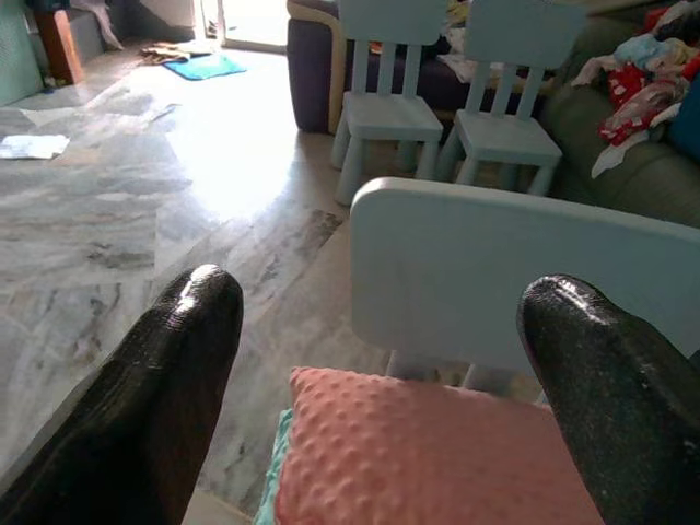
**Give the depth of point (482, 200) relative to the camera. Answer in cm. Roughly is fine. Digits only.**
38

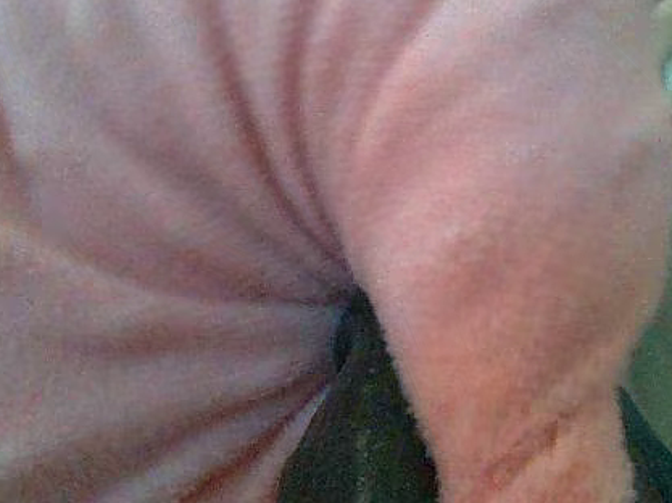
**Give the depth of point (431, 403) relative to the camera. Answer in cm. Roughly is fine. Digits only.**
6

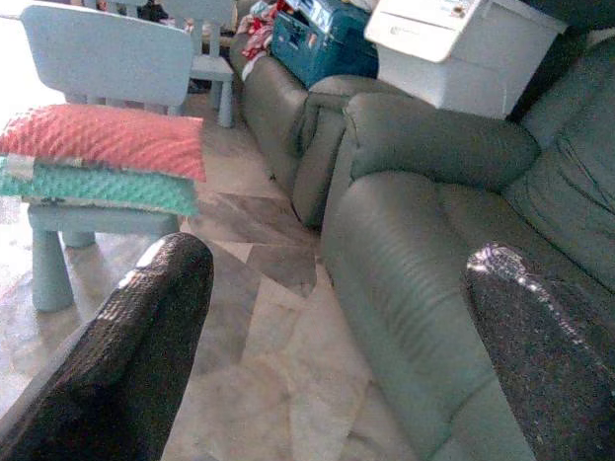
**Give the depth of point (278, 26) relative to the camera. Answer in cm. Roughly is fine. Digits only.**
166

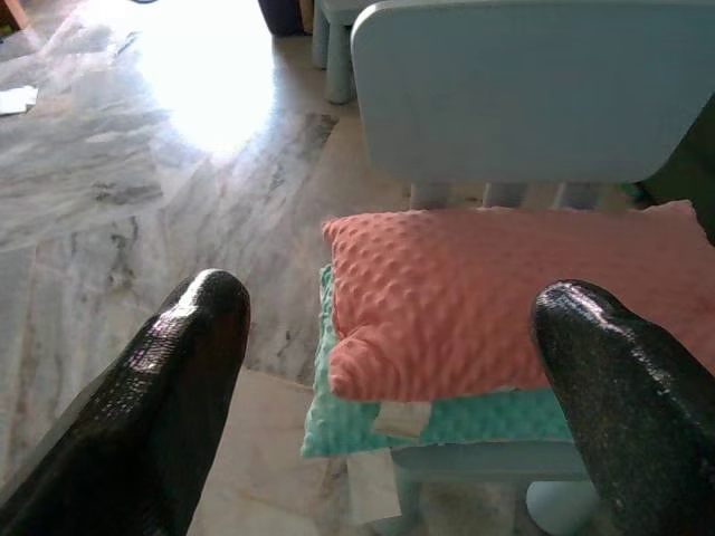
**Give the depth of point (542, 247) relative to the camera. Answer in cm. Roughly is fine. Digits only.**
45

